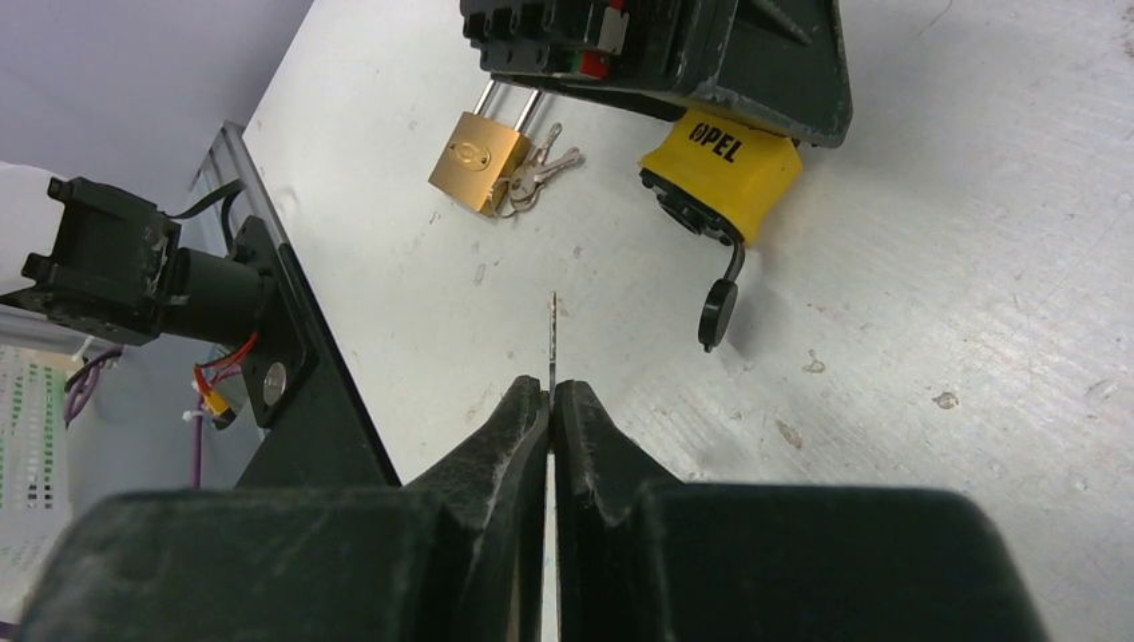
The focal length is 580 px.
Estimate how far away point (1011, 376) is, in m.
0.154
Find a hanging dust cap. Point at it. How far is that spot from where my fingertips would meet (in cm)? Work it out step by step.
Where the fingertips would meet: pixel (550, 391), depth ≈ 14.9 cm
Hanging dust cap: pixel (718, 314), depth ≈ 19.2 cm
Forward = object depth - fingertip depth = 19.2 - 14.9 = 4.3 cm
Right of the fingertips ≈ 5.5 cm
Down from the fingertips ≈ -2.0 cm
Total distance = √(forward² + right² + down²) = √(4.3² + 5.5² + (-2.0)²) = 7.3 cm
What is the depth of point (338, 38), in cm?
49.7
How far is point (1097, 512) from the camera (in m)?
0.138
